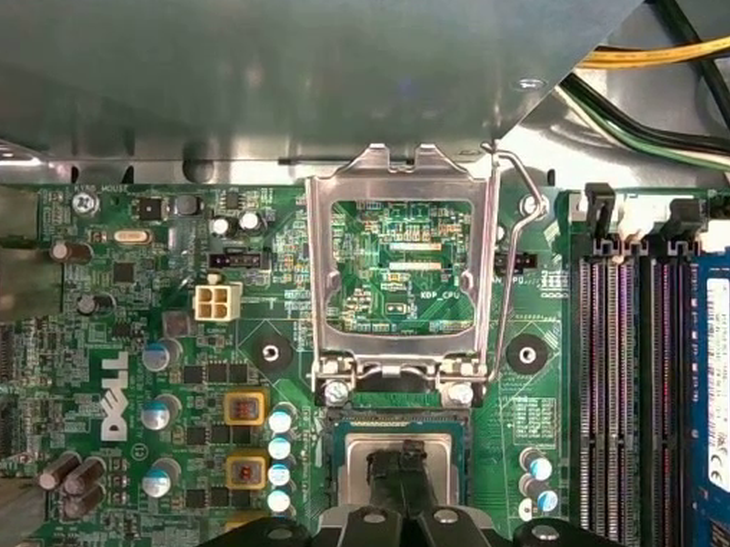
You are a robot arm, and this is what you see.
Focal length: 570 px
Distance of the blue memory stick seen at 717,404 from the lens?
14.7 centimetres from the camera.
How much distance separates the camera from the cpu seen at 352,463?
The camera is 16.4 centimetres from the cpu seen at 352,463.
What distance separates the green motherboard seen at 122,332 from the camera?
Estimated at 16.8 centimetres.
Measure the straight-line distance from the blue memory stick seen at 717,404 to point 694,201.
About 5.3 centimetres, straight-line.
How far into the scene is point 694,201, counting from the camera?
It's about 14.9 centimetres away.
